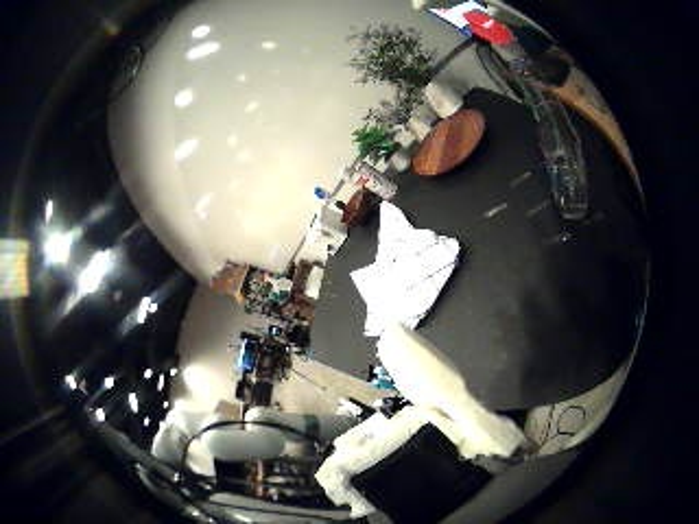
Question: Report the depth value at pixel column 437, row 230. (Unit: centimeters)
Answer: 35.6 cm

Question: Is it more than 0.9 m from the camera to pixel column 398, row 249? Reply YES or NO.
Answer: NO

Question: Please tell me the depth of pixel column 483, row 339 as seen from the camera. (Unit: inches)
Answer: 7.3 in

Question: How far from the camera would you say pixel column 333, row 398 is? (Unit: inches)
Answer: 62.7 in

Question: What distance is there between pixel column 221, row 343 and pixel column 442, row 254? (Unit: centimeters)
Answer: 553.1 cm

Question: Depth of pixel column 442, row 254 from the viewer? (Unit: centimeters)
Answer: 27.3 cm

